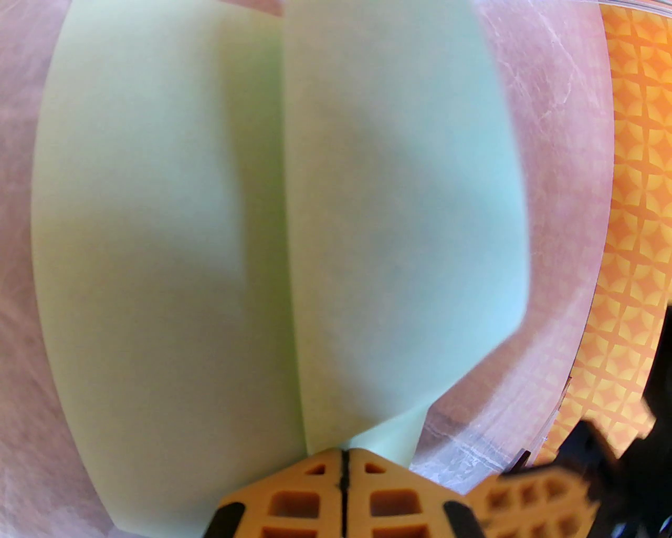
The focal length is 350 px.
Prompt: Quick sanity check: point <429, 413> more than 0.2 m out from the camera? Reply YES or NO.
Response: NO.

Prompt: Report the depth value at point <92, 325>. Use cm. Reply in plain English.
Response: Point <92, 325> is at a depth of 4.6 cm.

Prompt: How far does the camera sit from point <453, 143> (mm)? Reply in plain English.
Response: The depth of point <453, 143> is 87 mm.

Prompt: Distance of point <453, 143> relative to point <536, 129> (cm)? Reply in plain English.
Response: The distance of point <536, 129> from point <453, 143> is about 7.6 cm.

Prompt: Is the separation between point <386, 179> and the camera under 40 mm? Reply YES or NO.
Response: NO.

